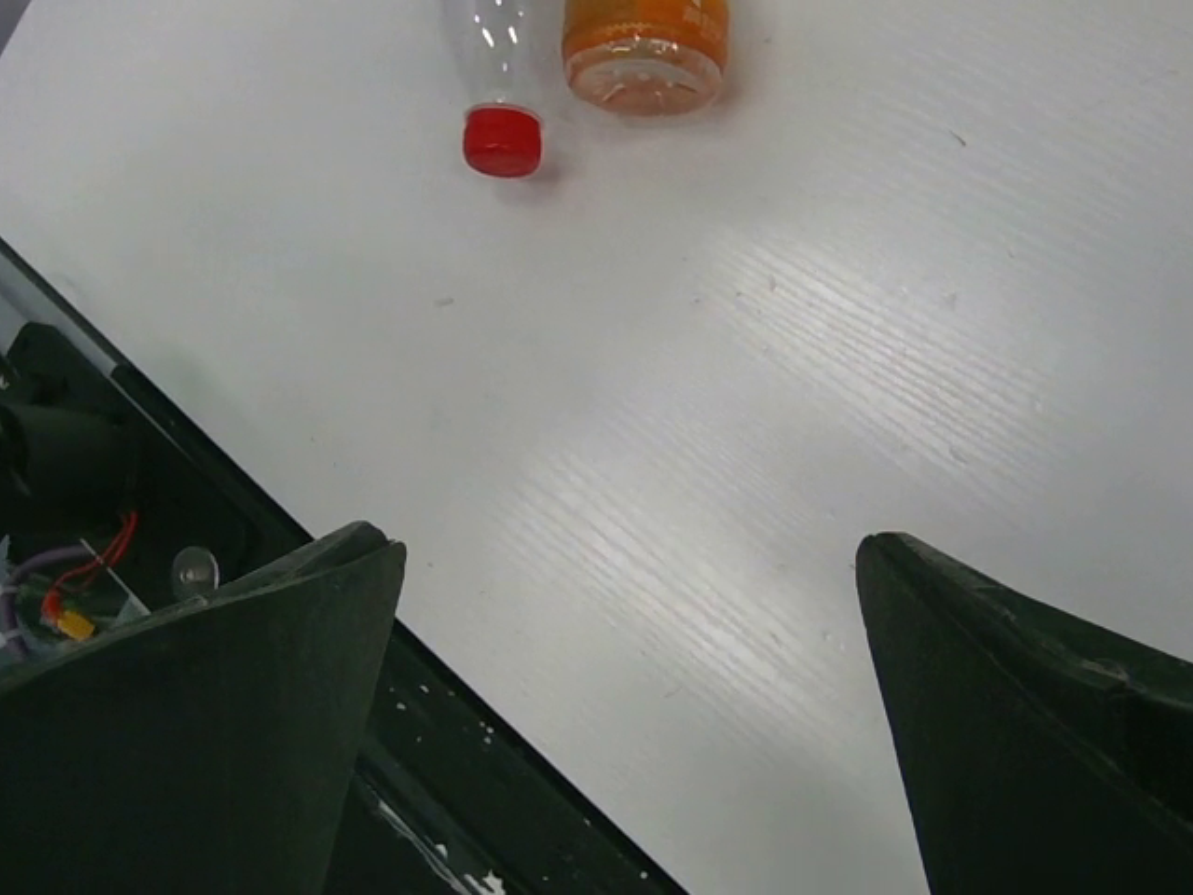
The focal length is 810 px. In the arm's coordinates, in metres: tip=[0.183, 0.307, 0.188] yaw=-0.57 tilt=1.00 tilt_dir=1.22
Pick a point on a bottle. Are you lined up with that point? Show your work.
Bottle: pixel (642, 45)
Going straight down, the gripper lands at: (773, 530)
Error right in the image ≈ -0.036 m
Error up in the image ≈ 0.173 m
Image right, in the arm's axes = (cos(yaw), sin(yaw)) = (cos(-0.57), sin(-0.57)) = (0.842, -0.540)
Image up, in the arm's axes = (-sin(yaw), cos(yaw)) = (0.540, 0.842)
Move = error right × image right + error up × image up = -0.036 × (0.842, -0.540) + 0.173 × (0.540, 0.842) = (0.063, 0.165) m
New position = tip + move = (0.183, 0.307) + (0.063, 0.165) = (0.246, 0.472) m
Length of the move = √(0.063² + 0.165²) = 0.177 m
Lined up (within 0.02 m)? 0.177 ≥ 0.02, so no
